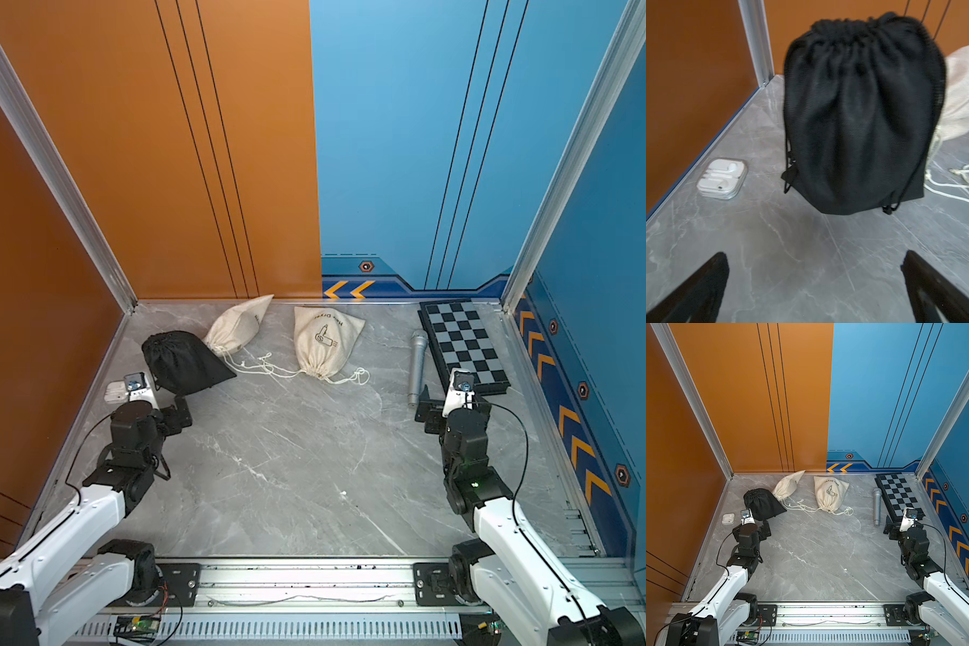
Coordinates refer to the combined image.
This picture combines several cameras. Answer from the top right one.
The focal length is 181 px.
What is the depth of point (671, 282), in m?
0.202
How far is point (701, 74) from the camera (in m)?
0.337
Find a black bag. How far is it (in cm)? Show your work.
Position in the image: (860, 112)
Edge pixels: (783, 112), (940, 115)
Size in the image = sqrt((940 - 783)**2 + (115 - 112)**2) = 157 px
Real size ~ 11.1 cm
Depth = focal length * real size / size in the image = 181 * 11.1 / 157 = 12.8 cm
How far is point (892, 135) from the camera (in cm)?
13.2
